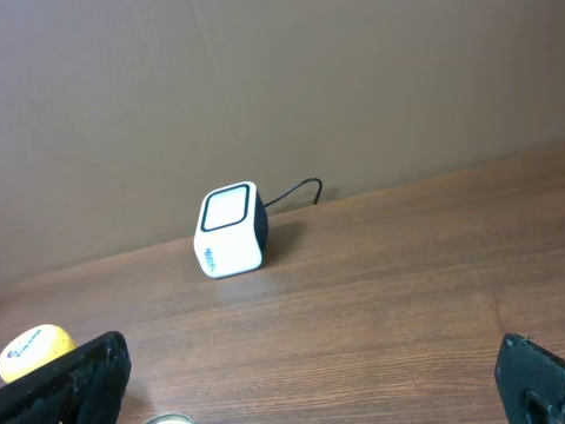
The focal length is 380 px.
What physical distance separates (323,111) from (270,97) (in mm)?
85

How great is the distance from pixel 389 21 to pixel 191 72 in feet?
0.990

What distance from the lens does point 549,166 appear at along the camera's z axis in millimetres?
488

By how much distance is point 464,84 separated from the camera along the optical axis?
0.534 m

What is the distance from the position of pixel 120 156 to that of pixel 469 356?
0.617 m

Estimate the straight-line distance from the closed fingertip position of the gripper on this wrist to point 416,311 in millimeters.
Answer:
286

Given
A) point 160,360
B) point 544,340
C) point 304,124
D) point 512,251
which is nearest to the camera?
point 544,340

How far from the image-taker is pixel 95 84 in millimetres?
630

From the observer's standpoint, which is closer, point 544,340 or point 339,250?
point 544,340

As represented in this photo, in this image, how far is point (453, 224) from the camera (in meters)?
0.448

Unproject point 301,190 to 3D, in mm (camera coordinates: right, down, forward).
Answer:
(35, -37, 657)

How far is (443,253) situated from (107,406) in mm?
385

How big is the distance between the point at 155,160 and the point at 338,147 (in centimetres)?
31.5

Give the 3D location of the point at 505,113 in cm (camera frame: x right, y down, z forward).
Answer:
(33.3, -14.7, 54.2)

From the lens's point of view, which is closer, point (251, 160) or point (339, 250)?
point (339, 250)

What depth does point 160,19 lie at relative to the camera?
0.569 meters

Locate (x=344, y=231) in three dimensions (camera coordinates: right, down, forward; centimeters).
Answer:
(8.7, 2.7, 53.0)

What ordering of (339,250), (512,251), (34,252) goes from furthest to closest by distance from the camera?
(34,252) → (339,250) → (512,251)

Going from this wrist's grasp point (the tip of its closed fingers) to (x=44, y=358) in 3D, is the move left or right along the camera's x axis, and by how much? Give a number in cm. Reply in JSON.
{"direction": "left", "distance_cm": 21.3}

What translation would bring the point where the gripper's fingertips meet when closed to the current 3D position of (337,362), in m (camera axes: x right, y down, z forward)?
(0.041, 0.096, 0.235)

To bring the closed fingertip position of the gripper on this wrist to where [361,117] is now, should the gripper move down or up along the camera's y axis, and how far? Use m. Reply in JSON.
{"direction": "up", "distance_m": 0.181}

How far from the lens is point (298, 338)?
0.374 meters

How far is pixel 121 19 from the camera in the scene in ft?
1.893

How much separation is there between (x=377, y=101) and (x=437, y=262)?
10.96 inches

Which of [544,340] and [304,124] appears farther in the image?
[304,124]

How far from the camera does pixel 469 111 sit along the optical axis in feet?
1.805

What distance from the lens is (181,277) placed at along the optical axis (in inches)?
23.05
